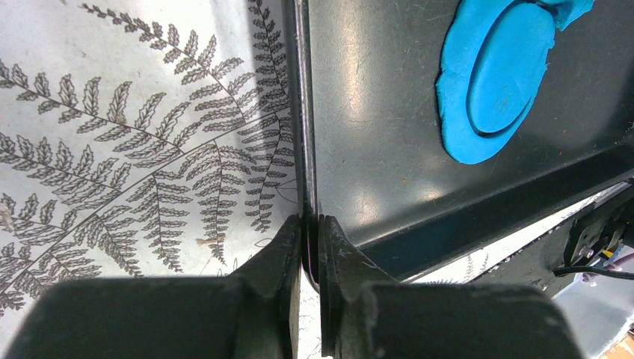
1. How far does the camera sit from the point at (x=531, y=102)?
Approximately 19.2 cm.
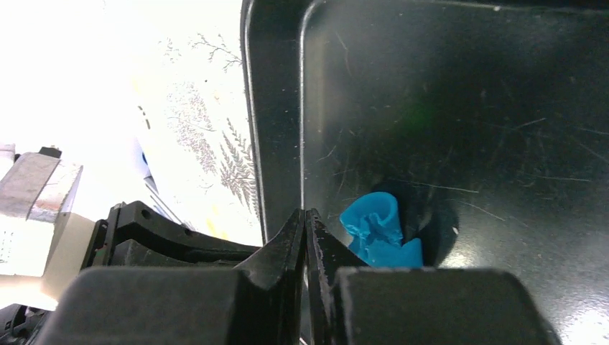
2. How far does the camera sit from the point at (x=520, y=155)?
Approximately 9.4 cm.
